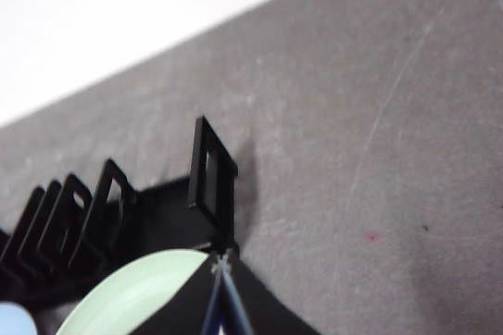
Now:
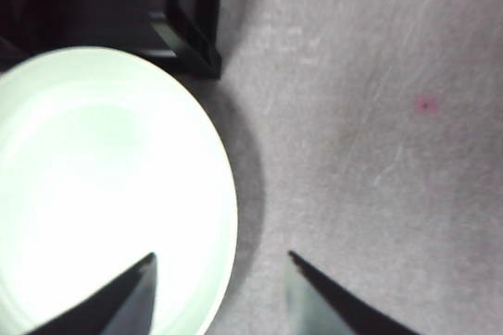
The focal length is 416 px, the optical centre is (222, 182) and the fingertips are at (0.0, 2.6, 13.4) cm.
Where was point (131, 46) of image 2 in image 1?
[182, 246]
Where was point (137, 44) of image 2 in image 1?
[186, 246]
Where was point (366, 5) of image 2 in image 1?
[319, 197]
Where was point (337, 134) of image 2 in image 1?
[322, 268]
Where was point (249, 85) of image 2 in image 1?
[259, 256]
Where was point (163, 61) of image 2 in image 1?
[203, 249]
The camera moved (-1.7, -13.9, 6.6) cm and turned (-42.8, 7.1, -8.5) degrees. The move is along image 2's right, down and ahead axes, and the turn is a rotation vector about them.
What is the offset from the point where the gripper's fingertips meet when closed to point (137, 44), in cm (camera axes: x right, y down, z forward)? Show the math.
Match in image 1: (186, 246)
Lens distortion: small
Without the rotation = (186, 246) rotated by (42.8, -7.1, 8.5) degrees = (134, -114)
Shift in y = -114 - 44 = -158 px
Pixels from centre = -114 - 182 = -296 px
Depth = (focal length * move down - pixels from centre * move ahead) / shift = (416 * (-13.9) - (-296) * 6.6) / (-158) = (-5782.4 - (-1953.6)) / (-158) = -3828.8 / (-158) = 24.2 cm
Right of the camera = (x - centre x) * depth / focal length = (137 - 222) * 24.2 / 416 = -4.9 cm
Down from the camera = (y - centre y) * depth / focal length = (44 - 182) * 24.2 / 416 = -8.0 cm
Offset = (right, down, depth) - fingertips = (-4.9, -8.0, 24.2) - (0.0, 2.6, 13.4) = (-4.9, -10.6, 10.8) cm
Between the fingers? no
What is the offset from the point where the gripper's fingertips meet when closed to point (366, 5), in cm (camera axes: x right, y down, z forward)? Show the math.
Match in image 1: (319, 197)
Lens distortion: small
Without the rotation = (319, 197) rotated by (42.8, -7.1, 8.5) degrees = (308, -153)
Shift in y = -153 - 5 = -158 px
Pixels from centre = -153 - 182 = -335 px
Depth = (focal length * move down - pixels from centre * move ahead) / shift = (416 * (-13.9) - (-335) * 6.6) / (-158) = (-5782.4 - (-2211)) / (-158) = -3571.4 / (-158) = 22.6 cm
Right of the camera = (x - centre x) * depth / focal length = (366 - 222) * 22.6 / 416 = 7.8 cm
Down from the camera = (y - centre y) * depth / focal length = (5 - 182) * 22.6 / 416 = -9.6 cm
Offset = (right, down, depth) - fingertips = (7.8, -9.6, 22.6) - (0.0, 2.6, 13.4) = (7.8, -12.2, 9.2) cm
Between the fingers? no
